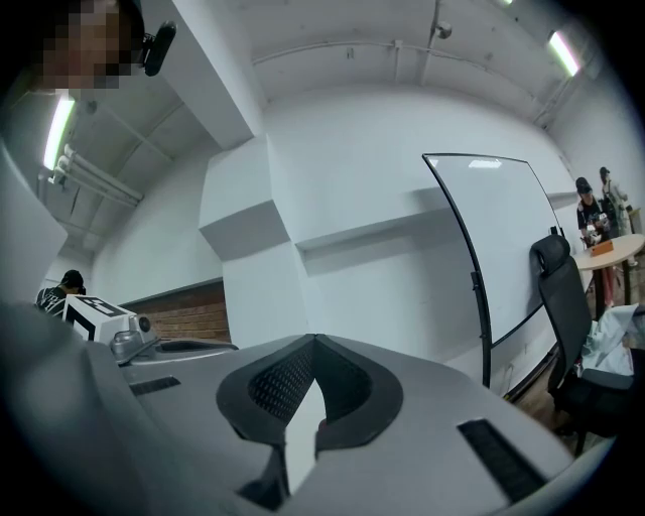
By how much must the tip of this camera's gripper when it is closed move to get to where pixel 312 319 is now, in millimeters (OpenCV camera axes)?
(-34, 224, 548)

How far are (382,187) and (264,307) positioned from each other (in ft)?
2.606

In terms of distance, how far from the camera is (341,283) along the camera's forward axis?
77.6cm

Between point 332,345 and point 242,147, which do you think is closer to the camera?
point 332,345

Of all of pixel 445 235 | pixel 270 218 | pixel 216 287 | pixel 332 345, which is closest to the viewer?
pixel 332 345

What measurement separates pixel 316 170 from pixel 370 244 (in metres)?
0.494

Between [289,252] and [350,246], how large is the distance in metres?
0.328

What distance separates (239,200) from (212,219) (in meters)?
0.158

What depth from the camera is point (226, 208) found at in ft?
1.930

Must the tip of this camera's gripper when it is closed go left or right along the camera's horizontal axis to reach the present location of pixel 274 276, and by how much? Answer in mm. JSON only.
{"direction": "left", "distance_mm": 201}

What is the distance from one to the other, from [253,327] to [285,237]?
43.1cm

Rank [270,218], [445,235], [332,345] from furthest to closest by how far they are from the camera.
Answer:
[445,235] → [270,218] → [332,345]

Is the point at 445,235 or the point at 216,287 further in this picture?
the point at 216,287

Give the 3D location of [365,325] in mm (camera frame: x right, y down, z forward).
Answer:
(218, 338, 718)

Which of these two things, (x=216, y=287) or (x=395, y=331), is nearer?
(x=395, y=331)

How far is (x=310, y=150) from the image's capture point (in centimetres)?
80.4

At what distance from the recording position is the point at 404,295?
2.344 ft

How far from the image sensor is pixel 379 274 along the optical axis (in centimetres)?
75.4

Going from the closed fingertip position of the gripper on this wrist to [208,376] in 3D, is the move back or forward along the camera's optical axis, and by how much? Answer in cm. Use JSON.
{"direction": "back", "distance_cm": 6.0}

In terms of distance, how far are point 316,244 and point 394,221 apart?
1.294 feet

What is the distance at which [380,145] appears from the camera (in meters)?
0.754

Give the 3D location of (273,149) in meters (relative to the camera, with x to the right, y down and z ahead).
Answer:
(-0.272, -0.610, 0.729)

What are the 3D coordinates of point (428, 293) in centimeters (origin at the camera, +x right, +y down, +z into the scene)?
(55.9, 18.7, 69.4)

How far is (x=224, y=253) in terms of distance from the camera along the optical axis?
68.2cm

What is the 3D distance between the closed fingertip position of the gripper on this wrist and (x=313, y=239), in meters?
0.606

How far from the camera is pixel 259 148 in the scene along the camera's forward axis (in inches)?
25.52

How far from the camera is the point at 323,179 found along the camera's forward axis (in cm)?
74.4
